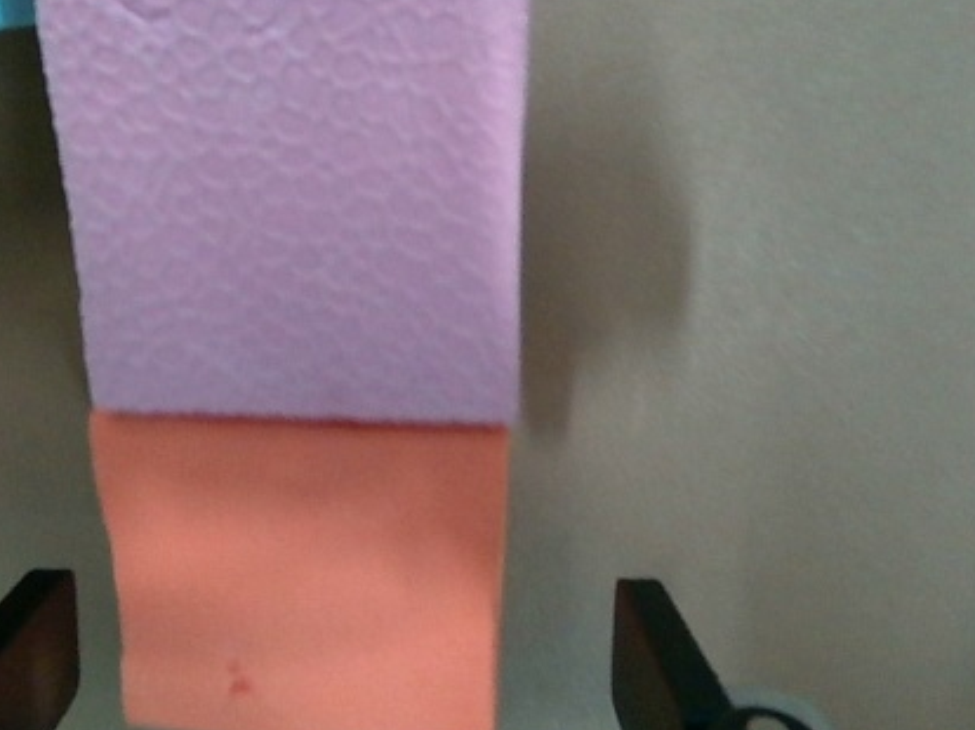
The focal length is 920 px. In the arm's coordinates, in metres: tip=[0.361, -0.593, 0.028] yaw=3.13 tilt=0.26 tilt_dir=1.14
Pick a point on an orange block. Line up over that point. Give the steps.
Orange block: at (312, 566)
Spot straight below the gripper: (348, 625)
Offset right in the picture ~ 0.000 m
Offset up in the picture ~ 0.029 m
Picture right, in the arm's axes = (cos(yaw), sin(yaw)) = (cos(3.13), sin(3.13)) = (-1.000, 0.012)
Picture up, in the arm's axes = (-sin(yaw), cos(yaw)) = (-0.012, -1.000)
Move = offset right * picture right + offset up * picture up = 0.000 * (-1.000, 0.012) + 0.029 * (-0.012, -1.000) = (0.000, -0.029) m
Goal = tip + move = (0.361, -0.593) + (0.000, -0.029) = (0.361, -0.622) m
Length of the move = sqrt(0.000**2 + (-0.029)**2) = 0.029 m
Lined up before the move (within 0.02 m)? 0.029 >= 0.02, so no
